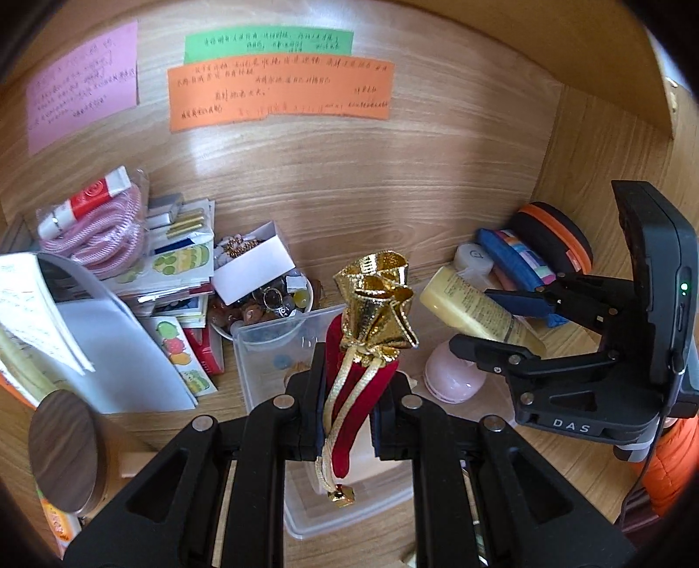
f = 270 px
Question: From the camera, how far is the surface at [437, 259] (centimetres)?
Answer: 40.9 centimetres

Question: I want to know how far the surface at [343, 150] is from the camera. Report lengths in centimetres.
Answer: 24.8 centimetres

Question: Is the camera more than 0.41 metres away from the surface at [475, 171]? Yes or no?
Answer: no

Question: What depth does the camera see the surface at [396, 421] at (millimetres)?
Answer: 75 millimetres

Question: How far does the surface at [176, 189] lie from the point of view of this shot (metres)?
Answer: 0.206 metres

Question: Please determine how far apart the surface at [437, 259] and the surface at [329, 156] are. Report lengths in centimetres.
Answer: 24.4 centimetres

